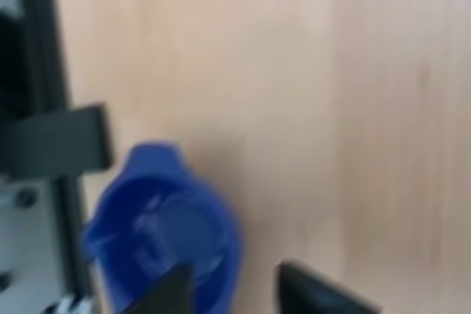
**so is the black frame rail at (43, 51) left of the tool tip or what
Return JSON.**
{"estimate": true}

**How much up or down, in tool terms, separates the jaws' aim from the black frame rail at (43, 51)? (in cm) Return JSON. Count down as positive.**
{"down_cm": -5.5}

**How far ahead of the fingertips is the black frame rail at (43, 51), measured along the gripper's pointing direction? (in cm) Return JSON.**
{"estimate_cm": 8.5}

